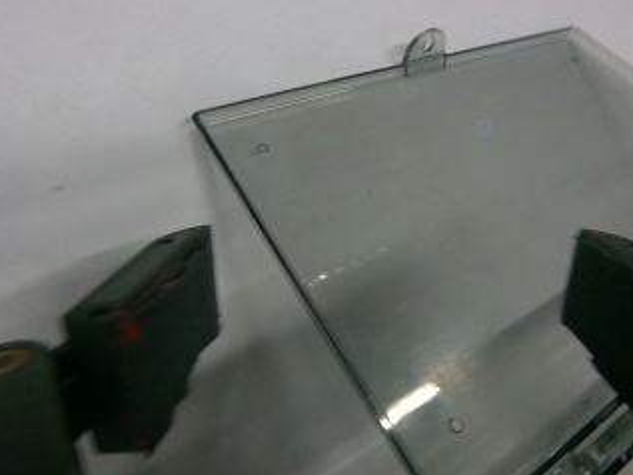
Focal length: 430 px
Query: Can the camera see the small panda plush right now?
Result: No.
Query: Depth to the spot at 456,260, please. Measure in inches. A rough figure will do. Digits only.
Result: 6
Query: What's the range from the camera to the spot at 318,36 (inches)? A rough figure will do. Digits only.
Result: 6
